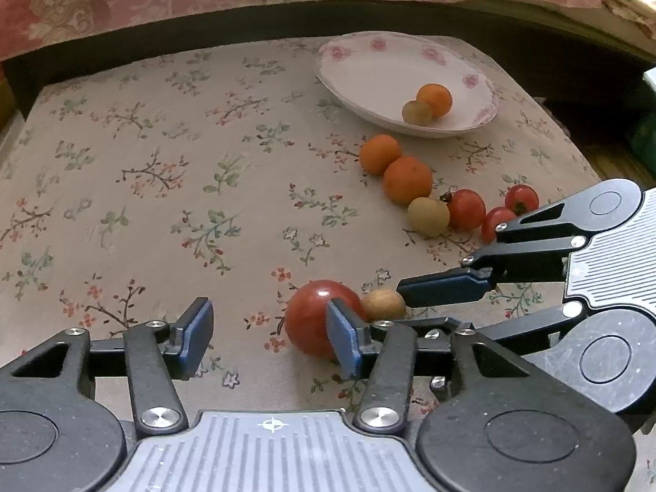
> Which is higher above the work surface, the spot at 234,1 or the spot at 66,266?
The spot at 234,1
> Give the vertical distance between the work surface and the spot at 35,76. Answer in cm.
1.6 centimetres
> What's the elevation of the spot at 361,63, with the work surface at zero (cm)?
1.6 centimetres
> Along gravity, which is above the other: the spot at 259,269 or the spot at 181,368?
The spot at 181,368
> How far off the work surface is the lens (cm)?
19.9 centimetres
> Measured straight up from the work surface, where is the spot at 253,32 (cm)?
1.9 centimetres
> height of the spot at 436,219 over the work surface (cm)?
2.0 centimetres
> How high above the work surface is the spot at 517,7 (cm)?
8.1 centimetres
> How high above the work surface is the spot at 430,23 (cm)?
3.4 centimetres
